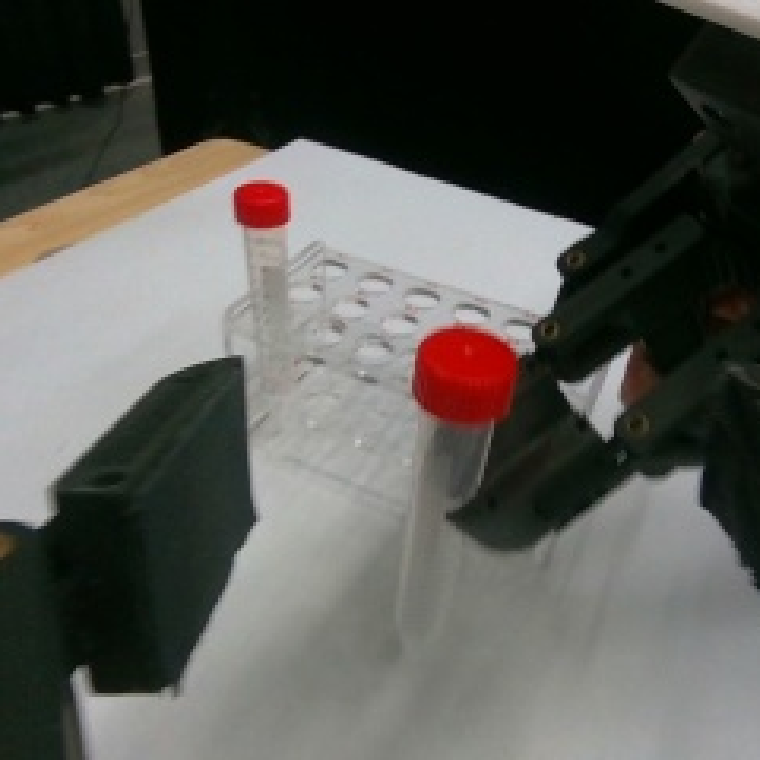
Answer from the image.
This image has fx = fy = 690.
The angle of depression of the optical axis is 39°.
